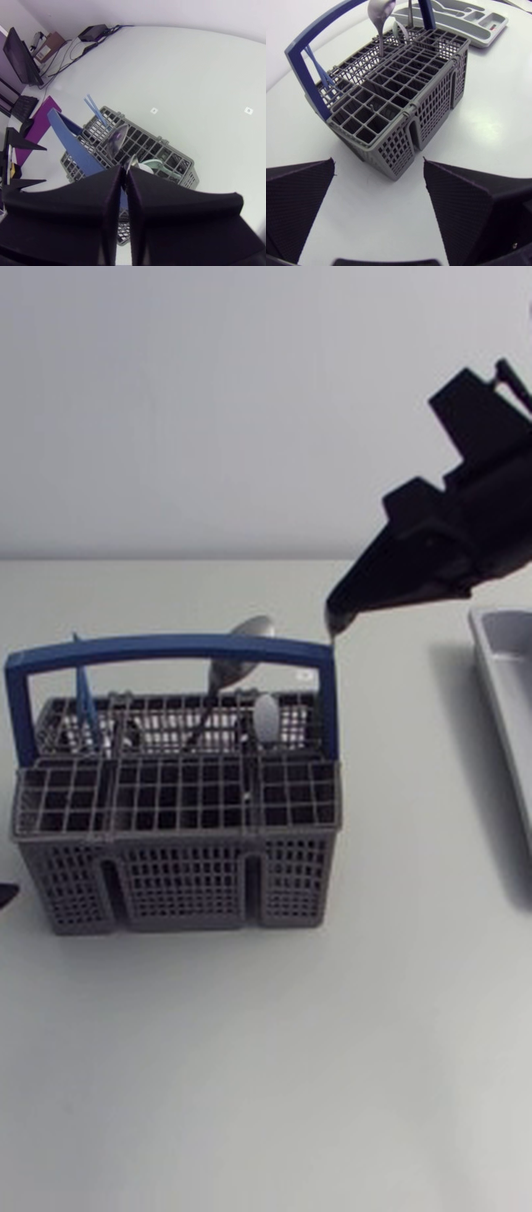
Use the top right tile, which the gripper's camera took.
> Can you measure the basket at pixel (400, 97) to the surface at (418, 43) in inches? Roughly is fine.
Approximately 4 inches.
> Please tell me the depth of the basket at pixel (400, 97) as seen from the camera. Give it in inches. Roughly is fine.
The basket at pixel (400, 97) sits about 7 inches away.
> Give me the direct distance from the surface at (379, 105) to the surface at (276, 10). Give it in inches. Roughly is fine.
About 24 inches apart.
> Could you check which is nearer to the camera, the surface at (402, 111) or the surface at (442, 31)?
The surface at (402, 111) is the nearer one.
